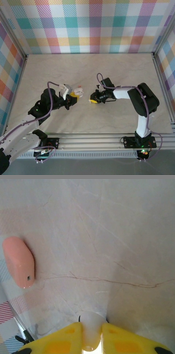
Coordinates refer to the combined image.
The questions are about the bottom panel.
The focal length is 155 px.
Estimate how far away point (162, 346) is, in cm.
6.3
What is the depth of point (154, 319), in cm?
6.9
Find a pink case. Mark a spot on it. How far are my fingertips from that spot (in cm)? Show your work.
Where the fingertips would meet: at (92, 331), depth ≈ 9.3 cm
Pink case: at (19, 262), depth ≈ 15.3 cm
Ahead = object depth − fingertip depth = 15.3 − 9.3 = 6.0 cm
Right of the fingertips ≈ -7.2 cm
Down from the fingertips ≈ -4.6 cm
Straight-line distance = √(ahead² + right² + down²) = √(6.0² + (-7.2)² + (-4.6)²) = 10.4 cm
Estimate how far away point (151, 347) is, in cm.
6.2
